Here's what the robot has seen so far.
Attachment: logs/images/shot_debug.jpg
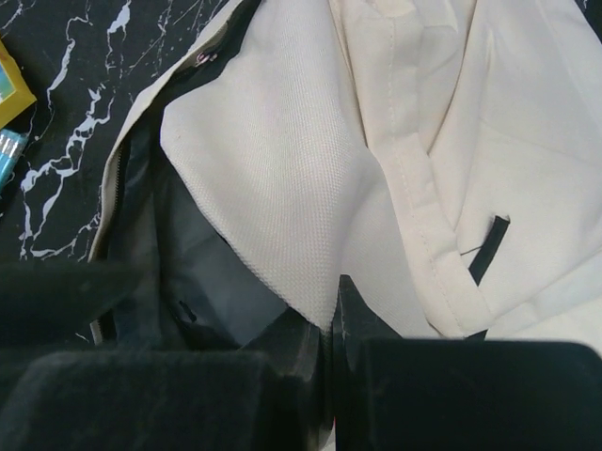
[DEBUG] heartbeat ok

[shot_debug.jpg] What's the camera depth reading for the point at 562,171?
About 299 millimeters.
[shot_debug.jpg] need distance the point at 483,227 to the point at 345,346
About 255 millimeters.
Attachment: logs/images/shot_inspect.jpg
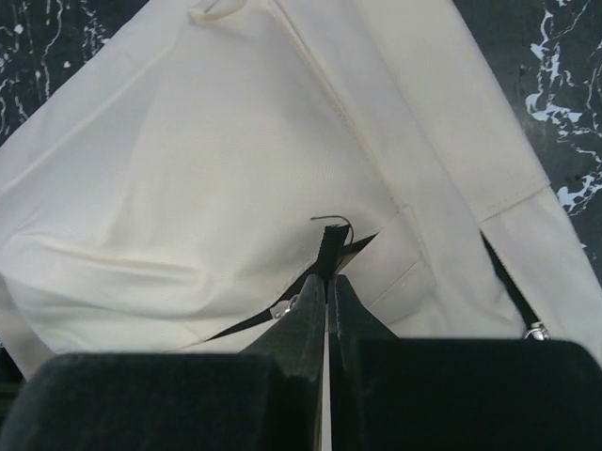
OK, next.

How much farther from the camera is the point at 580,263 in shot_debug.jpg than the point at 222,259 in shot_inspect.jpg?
76 millimeters.
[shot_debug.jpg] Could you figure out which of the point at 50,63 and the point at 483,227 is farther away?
The point at 50,63.
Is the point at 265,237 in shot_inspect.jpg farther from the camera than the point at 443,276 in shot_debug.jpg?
Nope.
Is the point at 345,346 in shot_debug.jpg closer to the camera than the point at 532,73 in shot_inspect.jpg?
Yep.
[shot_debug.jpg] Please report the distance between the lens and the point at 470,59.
About 302 millimeters.
